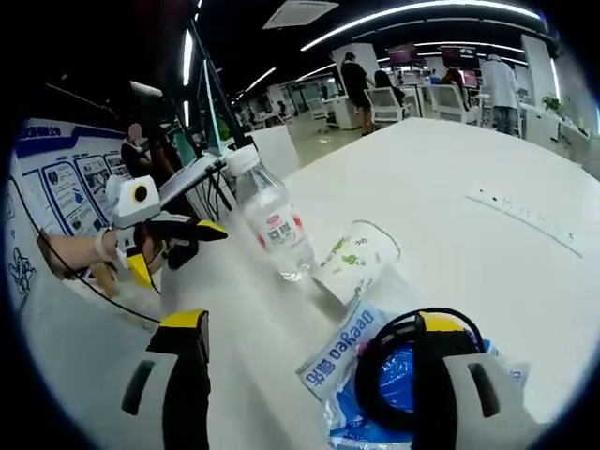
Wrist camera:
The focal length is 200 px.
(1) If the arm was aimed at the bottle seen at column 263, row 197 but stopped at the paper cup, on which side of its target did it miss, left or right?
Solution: Right.
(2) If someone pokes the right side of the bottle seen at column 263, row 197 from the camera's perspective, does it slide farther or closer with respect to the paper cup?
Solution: Farther.
